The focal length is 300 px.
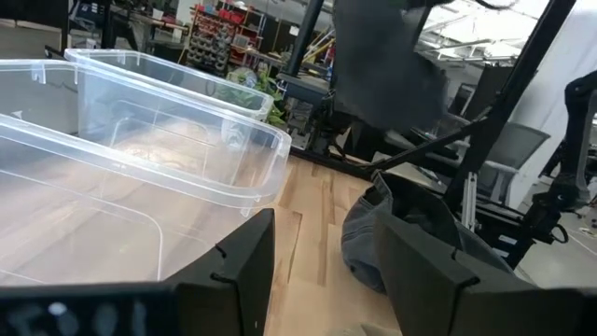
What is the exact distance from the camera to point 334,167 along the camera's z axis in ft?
2.521

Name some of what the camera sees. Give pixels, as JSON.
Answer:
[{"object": "dark hat", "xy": [384, 56]}]

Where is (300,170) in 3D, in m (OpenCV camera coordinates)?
(-0.001, -0.001, 0.678)

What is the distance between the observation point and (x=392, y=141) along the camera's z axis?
1116 millimetres

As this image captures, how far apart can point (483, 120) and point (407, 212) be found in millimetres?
428

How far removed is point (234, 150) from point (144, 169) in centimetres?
20.7

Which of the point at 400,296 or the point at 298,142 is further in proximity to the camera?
the point at 298,142

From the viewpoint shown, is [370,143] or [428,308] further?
[370,143]

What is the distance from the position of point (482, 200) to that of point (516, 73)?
0.355m

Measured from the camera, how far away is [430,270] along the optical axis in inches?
2.74

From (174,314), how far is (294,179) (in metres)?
0.580

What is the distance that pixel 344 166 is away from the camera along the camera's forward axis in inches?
30.42

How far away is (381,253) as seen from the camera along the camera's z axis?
0.097 m

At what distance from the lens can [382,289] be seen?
0.376 m

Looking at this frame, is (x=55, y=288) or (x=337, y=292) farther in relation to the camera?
(x=337, y=292)

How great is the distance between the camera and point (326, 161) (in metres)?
0.766

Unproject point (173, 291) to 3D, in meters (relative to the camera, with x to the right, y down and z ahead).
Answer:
(-0.015, 0.014, 0.035)

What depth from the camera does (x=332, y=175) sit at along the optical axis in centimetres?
71.4
